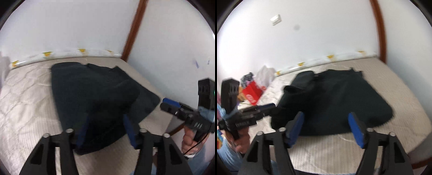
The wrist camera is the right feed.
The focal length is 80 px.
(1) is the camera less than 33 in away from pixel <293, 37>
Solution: Yes
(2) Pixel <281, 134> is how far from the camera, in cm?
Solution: 6.8
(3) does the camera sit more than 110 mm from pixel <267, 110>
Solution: Yes
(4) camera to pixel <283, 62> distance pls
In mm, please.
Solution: 674
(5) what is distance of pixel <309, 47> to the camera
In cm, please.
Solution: 59.1
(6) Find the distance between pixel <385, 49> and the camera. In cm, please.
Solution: 47.7
